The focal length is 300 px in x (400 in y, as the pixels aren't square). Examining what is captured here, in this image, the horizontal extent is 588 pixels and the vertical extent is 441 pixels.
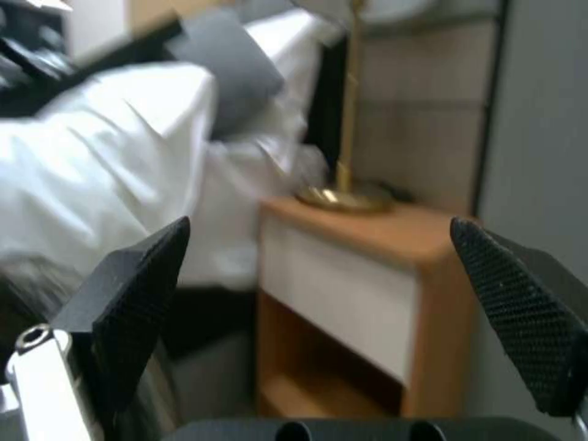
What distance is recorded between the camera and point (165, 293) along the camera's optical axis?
0.323 feet

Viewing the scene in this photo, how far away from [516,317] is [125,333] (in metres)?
0.108

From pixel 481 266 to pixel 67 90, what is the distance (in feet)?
1.829

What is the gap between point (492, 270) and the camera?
0.094m

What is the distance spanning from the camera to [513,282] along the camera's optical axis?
0.085 metres

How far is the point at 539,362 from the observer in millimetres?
76

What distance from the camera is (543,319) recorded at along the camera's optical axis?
75 mm

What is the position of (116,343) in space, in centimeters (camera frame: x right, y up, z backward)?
(-4.5, -2.3, -7.4)

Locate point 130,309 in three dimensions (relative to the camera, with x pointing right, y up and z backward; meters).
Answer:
(-0.044, -0.018, -0.079)

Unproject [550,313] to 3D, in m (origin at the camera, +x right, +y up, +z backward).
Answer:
(0.063, -0.018, -0.073)

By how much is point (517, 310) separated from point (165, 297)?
0.107 meters

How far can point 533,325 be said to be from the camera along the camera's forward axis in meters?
0.078

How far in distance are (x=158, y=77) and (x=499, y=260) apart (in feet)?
1.511

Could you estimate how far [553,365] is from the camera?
73mm

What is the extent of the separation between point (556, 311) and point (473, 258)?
0.033m

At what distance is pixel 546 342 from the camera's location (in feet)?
0.243

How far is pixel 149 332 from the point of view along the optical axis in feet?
0.295
